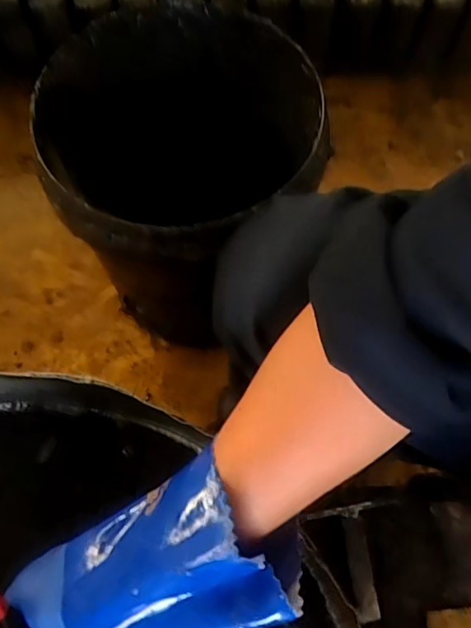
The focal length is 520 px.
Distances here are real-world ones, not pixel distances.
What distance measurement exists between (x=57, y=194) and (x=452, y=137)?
846 mm

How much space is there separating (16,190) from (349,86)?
698mm

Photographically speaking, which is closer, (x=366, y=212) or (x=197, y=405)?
(x=366, y=212)

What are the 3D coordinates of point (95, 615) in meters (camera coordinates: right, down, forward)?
(-0.075, 0.161, 0.279)

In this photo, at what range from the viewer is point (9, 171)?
966mm

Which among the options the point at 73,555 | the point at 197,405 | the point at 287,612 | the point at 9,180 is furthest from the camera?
the point at 9,180

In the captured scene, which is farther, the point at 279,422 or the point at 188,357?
the point at 188,357

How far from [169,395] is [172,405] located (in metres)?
0.02

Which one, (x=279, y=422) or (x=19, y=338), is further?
(x=19, y=338)

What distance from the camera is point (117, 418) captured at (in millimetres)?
481

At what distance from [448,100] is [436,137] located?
0.07 metres

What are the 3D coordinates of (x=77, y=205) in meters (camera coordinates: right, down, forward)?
(-0.147, -0.101, 0.493)

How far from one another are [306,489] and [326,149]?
0.39 meters

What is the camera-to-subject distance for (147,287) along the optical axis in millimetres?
637

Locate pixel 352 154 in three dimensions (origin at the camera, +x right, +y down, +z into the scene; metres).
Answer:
(0.235, -0.321, 1.050)

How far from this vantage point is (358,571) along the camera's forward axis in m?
0.69

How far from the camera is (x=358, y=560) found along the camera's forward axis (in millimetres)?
696

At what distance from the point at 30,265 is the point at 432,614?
0.79 metres

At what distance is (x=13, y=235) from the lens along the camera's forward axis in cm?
91.1

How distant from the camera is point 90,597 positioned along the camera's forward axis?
284mm

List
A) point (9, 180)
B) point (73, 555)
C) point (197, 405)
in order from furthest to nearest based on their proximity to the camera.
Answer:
point (9, 180), point (197, 405), point (73, 555)

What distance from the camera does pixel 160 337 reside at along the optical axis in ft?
2.66

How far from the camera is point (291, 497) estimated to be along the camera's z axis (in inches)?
10.43
